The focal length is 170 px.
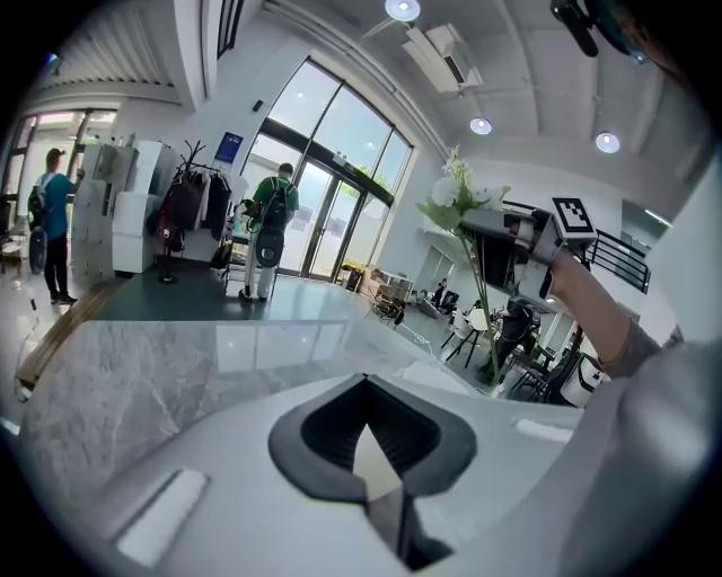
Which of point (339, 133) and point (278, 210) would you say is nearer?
point (278, 210)

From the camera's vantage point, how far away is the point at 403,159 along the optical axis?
12.966 feet

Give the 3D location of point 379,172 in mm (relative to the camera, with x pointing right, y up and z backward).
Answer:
(412, 2925, -3722)

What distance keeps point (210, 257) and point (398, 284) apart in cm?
456.7

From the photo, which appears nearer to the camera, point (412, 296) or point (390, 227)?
point (390, 227)

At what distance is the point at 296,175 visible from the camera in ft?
8.93

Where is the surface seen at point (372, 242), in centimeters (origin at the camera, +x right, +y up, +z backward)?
(26.5, 128.9, -446.9)

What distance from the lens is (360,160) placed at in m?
3.30

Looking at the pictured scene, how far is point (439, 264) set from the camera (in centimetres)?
649.9

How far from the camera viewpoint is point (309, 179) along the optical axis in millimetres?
2941

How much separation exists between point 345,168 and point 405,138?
222.0 centimetres

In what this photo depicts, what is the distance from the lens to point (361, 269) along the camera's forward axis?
168.12 inches

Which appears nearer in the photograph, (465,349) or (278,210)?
(278,210)

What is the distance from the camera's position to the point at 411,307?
17.599ft

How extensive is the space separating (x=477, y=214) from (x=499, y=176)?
560.5 cm

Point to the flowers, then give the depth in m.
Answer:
[457,193], 0.208 m

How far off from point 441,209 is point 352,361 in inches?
18.56

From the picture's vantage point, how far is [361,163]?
334.9 cm
